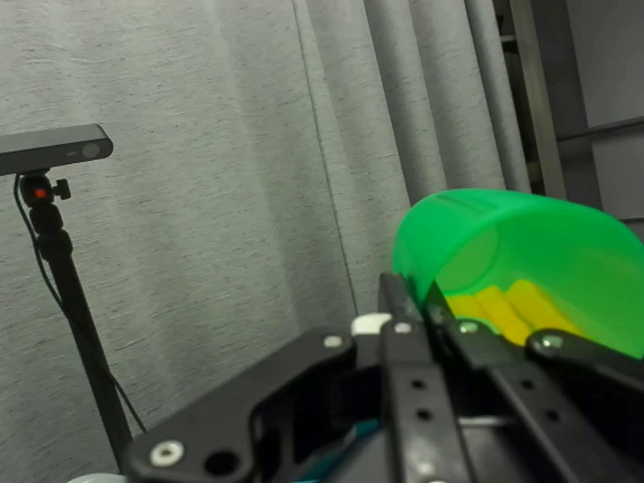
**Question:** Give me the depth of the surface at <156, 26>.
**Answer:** 92.7 cm

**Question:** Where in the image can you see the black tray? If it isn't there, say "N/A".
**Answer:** N/A

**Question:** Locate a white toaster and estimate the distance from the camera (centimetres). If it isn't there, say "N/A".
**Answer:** N/A

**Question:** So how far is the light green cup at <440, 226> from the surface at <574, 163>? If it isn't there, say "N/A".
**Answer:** 335.2 cm

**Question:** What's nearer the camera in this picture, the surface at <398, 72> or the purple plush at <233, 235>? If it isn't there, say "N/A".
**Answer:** N/A

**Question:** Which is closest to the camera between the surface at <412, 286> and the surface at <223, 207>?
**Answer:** the surface at <412, 286>

